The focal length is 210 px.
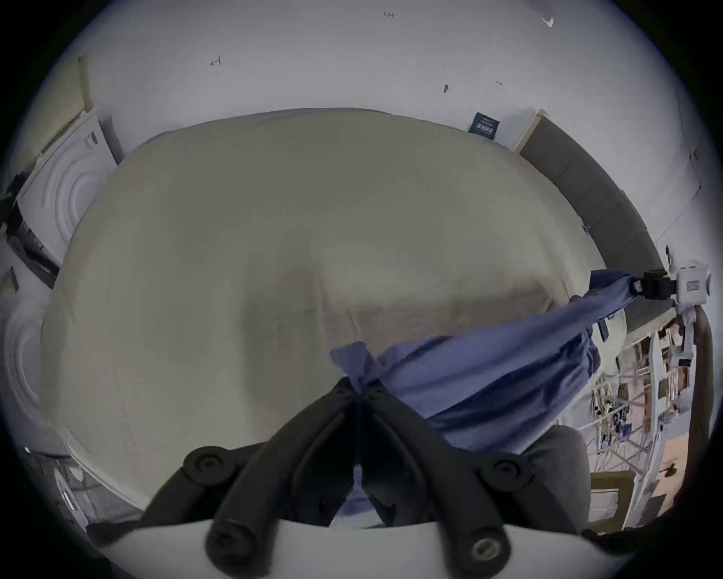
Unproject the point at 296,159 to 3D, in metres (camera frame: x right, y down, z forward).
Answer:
(-0.152, -0.306, 0.425)

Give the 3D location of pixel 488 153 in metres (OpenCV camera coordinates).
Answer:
(0.535, -0.578, 0.681)

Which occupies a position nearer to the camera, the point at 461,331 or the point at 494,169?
the point at 461,331

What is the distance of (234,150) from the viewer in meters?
0.43

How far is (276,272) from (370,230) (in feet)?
0.55

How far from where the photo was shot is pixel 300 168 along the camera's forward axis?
0.41 metres

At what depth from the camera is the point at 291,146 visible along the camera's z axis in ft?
1.50

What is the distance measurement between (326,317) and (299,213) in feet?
0.63

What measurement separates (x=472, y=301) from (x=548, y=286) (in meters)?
0.27

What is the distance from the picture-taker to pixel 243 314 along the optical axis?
25.5cm

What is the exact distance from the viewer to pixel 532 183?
25.04 inches

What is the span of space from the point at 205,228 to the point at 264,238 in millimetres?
124

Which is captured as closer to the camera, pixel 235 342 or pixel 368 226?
pixel 235 342

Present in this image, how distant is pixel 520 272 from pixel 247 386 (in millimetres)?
532

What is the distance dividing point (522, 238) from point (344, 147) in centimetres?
52.1

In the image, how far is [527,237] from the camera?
446mm

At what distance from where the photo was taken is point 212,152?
1.369 ft

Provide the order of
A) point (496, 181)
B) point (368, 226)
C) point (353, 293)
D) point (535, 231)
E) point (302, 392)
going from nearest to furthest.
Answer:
1. point (302, 392)
2. point (353, 293)
3. point (368, 226)
4. point (535, 231)
5. point (496, 181)

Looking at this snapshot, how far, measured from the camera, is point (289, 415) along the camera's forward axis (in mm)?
213

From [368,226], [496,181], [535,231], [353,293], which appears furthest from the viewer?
[496,181]

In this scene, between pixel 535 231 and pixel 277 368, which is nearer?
pixel 277 368

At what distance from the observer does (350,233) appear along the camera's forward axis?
0.34 m

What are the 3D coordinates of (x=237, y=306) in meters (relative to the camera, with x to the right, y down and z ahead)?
(-0.169, 0.022, 0.258)
